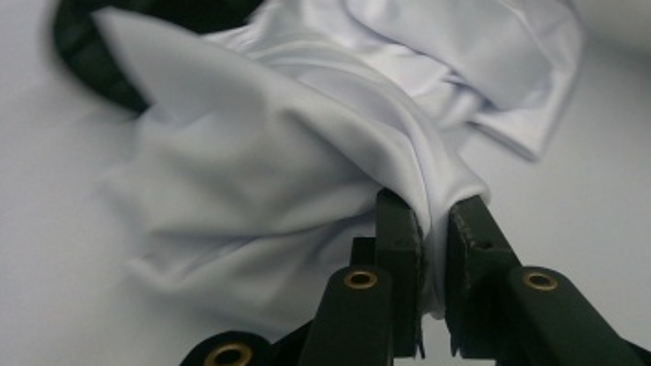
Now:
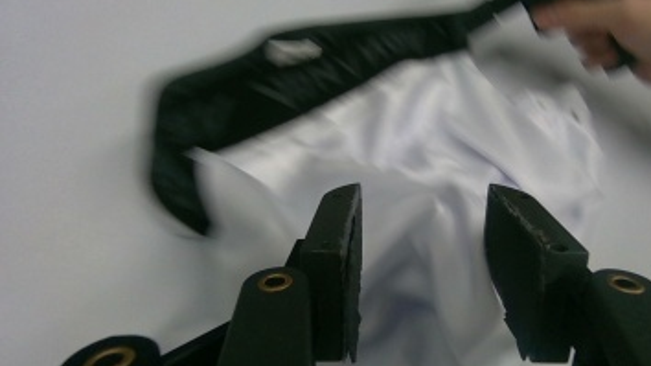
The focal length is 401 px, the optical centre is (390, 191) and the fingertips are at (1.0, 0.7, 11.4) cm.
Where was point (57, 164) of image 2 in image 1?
out of view
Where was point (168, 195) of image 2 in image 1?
[81, 64]
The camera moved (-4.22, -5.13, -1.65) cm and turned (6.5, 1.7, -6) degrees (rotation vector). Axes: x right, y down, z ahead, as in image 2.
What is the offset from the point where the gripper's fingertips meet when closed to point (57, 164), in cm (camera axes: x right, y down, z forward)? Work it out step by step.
Match in image 1: out of view, so can't triangulate
Estimated depth ≈ 20.9 cm
Right of the camera = (x - centre x) · depth / focal length = (57 - 390) · 20.9 / 401 = -17.4 cm
Down from the camera = (y - centre y) · depth / focal length = (164 - 191) · 20.9 / 401 = -1.4 cm
From the fingertips = (right, down, depth) - fingertips = (-17.4, -1.4, 20.9) - (1.0, 0.7, 11.4) = (-18.4, -2.1, 9.5) cm
Would closing now pinch that exact spot? no
